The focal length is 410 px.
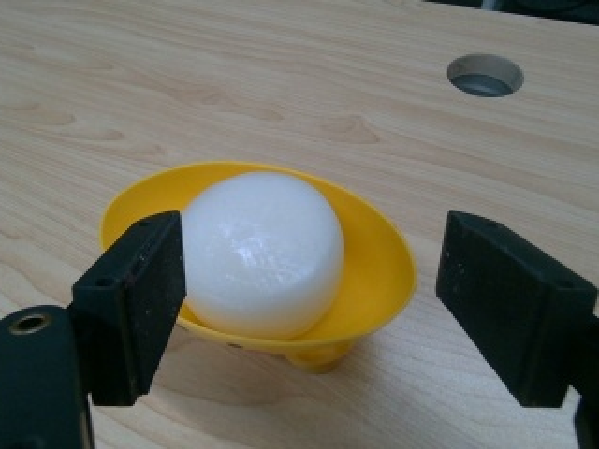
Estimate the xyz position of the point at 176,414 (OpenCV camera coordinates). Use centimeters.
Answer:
(-5.3, 8.2, 17.1)

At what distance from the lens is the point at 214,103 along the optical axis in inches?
11.55

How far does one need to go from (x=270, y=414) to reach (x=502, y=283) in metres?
0.122

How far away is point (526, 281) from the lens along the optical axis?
77 millimetres

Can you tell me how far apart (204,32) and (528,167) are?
0.907 ft

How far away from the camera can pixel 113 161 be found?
0.869ft

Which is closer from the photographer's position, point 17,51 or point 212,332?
point 212,332

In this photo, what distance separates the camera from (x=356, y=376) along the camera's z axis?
17.7 cm

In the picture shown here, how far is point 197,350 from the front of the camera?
187mm

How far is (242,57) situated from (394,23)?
128 mm

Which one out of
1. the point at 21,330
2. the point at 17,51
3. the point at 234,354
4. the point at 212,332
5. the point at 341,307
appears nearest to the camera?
the point at 21,330

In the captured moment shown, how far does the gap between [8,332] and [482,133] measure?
0.263 meters

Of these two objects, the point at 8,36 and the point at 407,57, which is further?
the point at 8,36

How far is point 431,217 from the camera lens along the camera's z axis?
0.223m

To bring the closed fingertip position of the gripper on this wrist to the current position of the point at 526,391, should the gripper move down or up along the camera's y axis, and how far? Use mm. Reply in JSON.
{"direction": "down", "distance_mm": 23}

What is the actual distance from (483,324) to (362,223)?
8.0cm

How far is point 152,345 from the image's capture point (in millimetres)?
80

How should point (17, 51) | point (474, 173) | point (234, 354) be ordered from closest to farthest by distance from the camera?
point (234, 354), point (474, 173), point (17, 51)

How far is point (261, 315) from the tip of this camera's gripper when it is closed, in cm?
3.6

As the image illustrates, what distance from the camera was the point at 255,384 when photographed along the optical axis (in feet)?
0.580

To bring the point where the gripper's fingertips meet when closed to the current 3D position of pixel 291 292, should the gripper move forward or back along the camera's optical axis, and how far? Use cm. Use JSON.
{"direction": "forward", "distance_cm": 2.4}

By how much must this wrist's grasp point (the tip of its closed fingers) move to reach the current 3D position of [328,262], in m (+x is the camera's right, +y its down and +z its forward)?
(0.007, 0.005, 0.031)

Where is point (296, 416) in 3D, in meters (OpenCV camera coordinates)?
(-0.001, 0.080, 0.169)

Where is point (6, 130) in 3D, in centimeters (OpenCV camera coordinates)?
(-22.1, -7.1, 29.3)

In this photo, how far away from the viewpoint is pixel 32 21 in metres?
0.388

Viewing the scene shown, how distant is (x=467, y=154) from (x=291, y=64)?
5.91 inches

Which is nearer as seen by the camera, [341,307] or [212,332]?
[212,332]
